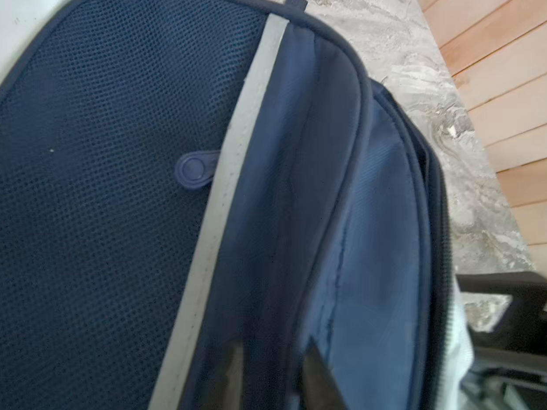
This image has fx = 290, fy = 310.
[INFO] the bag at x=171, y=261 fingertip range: 4.7cm
